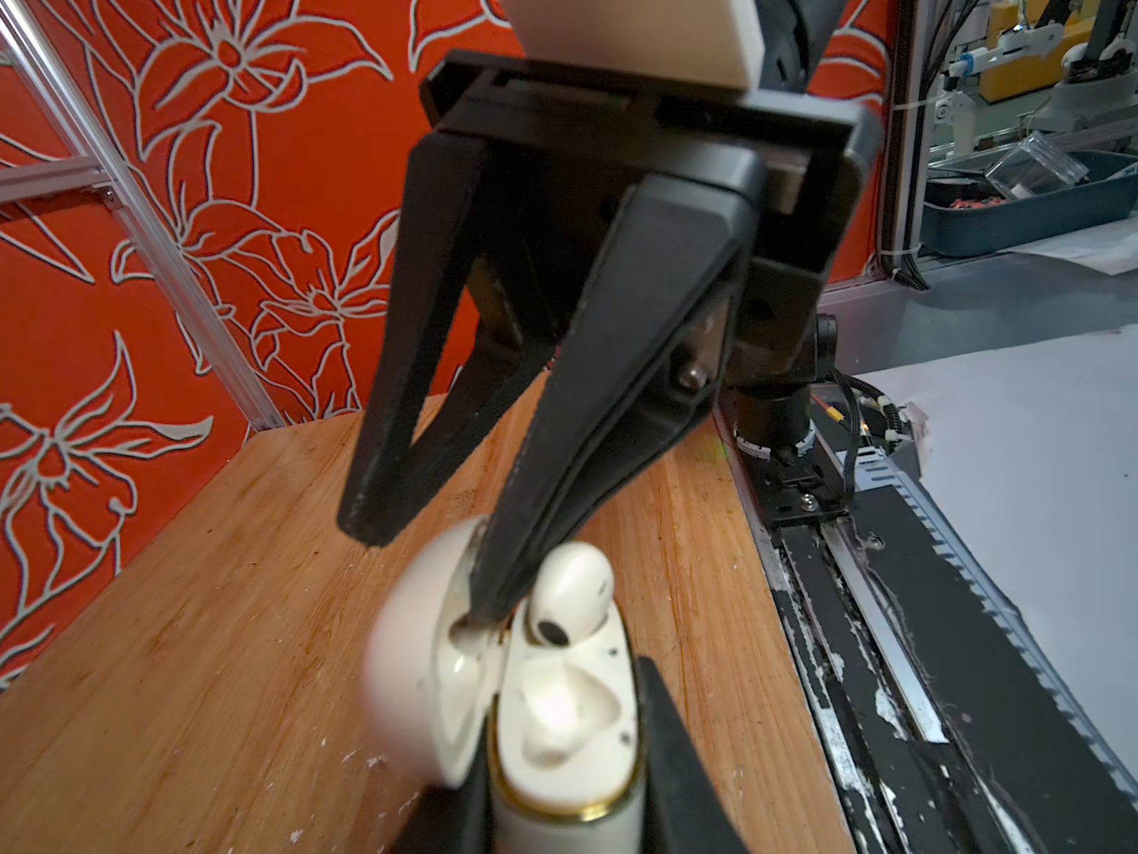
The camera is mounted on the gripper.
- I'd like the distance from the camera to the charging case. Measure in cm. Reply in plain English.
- The z-distance from the camera to the charging case is 6.6 cm.
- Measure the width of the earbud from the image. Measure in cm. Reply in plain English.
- The earbud has a width of 1.4 cm.
